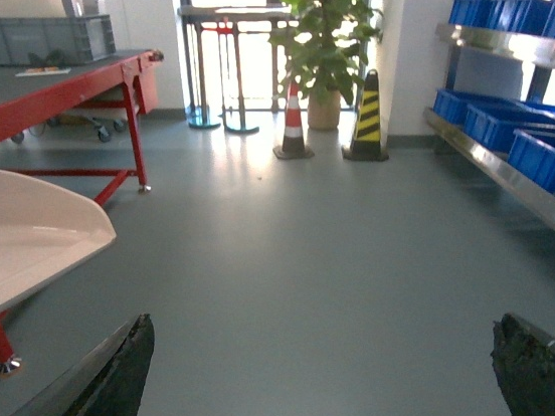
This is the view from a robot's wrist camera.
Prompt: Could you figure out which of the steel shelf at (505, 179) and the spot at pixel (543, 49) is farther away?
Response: steel shelf at (505, 179)

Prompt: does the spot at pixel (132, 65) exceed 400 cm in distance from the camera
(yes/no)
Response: no

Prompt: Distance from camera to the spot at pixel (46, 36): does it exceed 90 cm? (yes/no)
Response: yes

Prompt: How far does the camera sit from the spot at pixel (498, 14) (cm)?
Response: 215

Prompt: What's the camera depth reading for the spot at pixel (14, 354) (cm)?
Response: 141

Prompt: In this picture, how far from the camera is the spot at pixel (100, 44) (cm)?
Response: 222

